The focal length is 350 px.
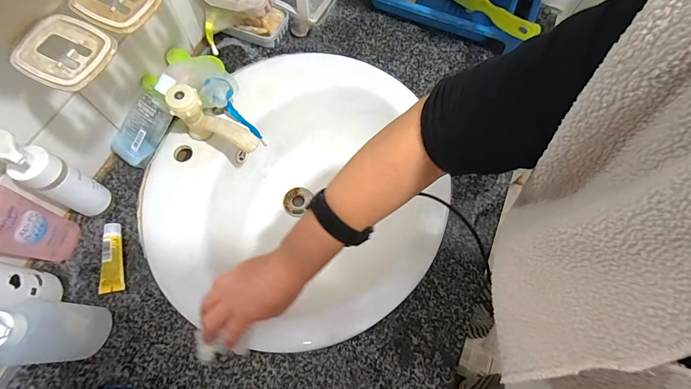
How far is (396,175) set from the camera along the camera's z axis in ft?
1.083

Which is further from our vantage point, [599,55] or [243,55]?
[243,55]

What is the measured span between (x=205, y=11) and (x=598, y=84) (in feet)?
2.067

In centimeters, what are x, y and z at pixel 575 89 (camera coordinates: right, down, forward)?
(16.1, -7.4, 24.2)

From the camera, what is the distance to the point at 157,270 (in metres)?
0.485

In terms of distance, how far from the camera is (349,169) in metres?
0.351

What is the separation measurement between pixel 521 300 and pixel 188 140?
0.518 meters

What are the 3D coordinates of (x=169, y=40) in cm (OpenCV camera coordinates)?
(-29.4, -25.8, 58.0)

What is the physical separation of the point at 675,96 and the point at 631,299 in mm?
100

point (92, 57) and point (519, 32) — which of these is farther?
point (519, 32)

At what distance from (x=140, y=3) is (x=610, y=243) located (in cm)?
45.0

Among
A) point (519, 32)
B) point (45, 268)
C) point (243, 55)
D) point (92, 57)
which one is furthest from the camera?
point (243, 55)

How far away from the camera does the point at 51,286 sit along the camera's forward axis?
45.7 cm

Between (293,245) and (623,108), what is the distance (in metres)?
0.304

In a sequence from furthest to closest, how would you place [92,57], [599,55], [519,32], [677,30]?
[519,32] > [92,57] > [599,55] > [677,30]

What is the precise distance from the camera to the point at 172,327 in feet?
1.519

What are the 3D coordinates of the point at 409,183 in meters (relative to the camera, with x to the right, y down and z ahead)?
(0.062, -0.011, 0.335)

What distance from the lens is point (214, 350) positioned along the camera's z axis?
0.438 metres

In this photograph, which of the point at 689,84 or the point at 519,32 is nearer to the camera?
the point at 689,84

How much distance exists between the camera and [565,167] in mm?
229

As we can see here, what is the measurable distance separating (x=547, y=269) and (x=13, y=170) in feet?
1.777

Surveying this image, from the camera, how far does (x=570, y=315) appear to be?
7.76 inches

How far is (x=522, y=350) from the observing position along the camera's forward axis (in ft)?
0.673
